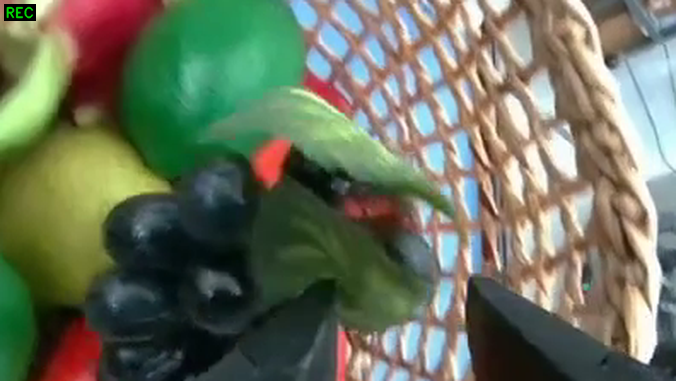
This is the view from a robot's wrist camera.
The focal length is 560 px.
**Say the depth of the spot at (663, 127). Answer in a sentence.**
The depth of the spot at (663, 127) is 3948 mm.

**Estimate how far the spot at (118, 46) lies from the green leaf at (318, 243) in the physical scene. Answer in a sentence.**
The estimated distance from the spot at (118, 46) to the green leaf at (318, 243) is 149 mm.

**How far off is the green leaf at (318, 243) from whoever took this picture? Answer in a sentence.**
The z-distance from the camera to the green leaf at (318, 243) is 108 mm.

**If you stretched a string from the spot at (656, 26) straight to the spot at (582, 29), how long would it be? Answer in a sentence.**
The distance separating the spot at (656, 26) and the spot at (582, 29) is roughly 3664 mm.

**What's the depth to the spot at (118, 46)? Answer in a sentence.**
The camera is separated from the spot at (118, 46) by 215 mm.

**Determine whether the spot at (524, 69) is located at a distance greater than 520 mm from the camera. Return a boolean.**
False

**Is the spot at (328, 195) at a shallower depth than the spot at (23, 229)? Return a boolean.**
True

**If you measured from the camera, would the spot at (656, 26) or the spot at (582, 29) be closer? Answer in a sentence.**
Of the spot at (656, 26) and the spot at (582, 29), the lower depth value goes to the spot at (582, 29).

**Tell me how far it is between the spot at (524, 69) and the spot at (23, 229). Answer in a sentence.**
Taking depth into account, the spot at (524, 69) and the spot at (23, 229) are 194 mm apart.

